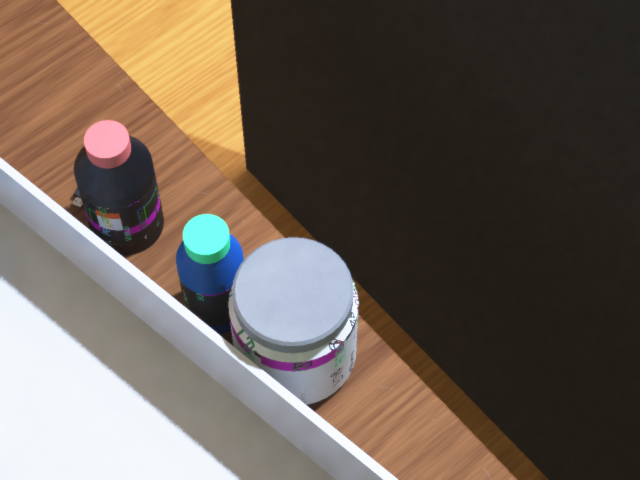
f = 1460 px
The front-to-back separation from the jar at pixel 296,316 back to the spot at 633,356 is 37.9 cm.
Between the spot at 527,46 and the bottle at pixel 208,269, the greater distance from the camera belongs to the spot at 527,46.
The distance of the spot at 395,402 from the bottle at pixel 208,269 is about 16.3 cm.
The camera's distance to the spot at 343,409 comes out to 100.4 cm.
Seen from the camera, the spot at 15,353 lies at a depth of 102.1 cm.
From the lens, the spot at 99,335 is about 102.8 cm away.
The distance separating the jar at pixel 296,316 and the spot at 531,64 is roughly 33.6 cm.
